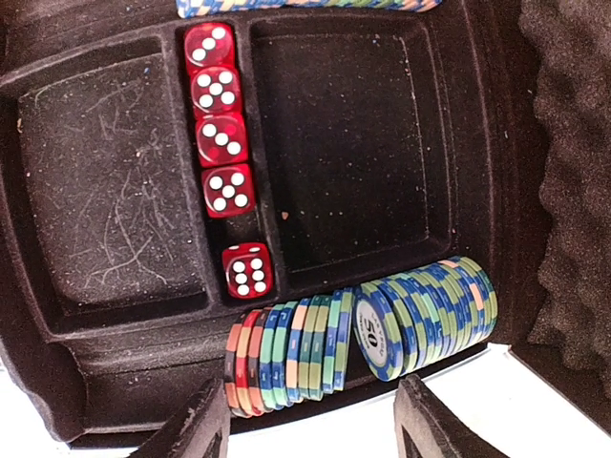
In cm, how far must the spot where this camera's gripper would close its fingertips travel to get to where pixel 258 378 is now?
1.8

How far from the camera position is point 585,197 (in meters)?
0.084

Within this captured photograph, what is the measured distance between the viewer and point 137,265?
0.112m

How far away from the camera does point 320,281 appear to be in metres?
0.120

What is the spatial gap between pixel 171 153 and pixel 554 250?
15.5cm

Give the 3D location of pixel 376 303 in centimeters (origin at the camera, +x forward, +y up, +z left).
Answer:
(11.0, -2.7, -2.4)

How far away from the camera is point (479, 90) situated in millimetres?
97

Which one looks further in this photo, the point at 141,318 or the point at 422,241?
the point at 422,241

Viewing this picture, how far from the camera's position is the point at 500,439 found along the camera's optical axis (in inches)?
6.93

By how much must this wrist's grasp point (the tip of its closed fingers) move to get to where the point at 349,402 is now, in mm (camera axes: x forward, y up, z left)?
(24, -18, -16)

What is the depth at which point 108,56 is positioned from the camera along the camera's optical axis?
8.9cm

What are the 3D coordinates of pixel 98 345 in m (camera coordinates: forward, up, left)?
(0.112, -0.050, 0.088)

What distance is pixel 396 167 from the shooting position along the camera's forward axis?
12.9 cm

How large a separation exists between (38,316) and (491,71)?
0.192 meters

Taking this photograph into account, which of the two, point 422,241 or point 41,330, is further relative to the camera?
point 422,241

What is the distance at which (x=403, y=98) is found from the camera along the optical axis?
0.407 feet

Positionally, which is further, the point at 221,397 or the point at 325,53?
the point at 325,53

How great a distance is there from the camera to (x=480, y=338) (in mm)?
115

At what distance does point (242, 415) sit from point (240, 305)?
1.56 inches

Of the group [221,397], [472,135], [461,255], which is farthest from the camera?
[461,255]

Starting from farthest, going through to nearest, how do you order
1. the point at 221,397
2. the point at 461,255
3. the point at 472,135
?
1. the point at 461,255
2. the point at 472,135
3. the point at 221,397

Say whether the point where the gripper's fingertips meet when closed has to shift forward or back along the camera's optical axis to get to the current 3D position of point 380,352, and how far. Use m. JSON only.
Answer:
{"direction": "forward", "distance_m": 0.019}

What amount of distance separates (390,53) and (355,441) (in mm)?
206

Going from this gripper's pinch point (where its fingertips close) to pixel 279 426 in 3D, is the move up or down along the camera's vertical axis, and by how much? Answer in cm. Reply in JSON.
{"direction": "down", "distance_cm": 2.6}

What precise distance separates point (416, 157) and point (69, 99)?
0.464 ft

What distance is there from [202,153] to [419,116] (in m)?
0.088

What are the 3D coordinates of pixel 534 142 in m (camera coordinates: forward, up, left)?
(0.102, 0.033, -0.088)
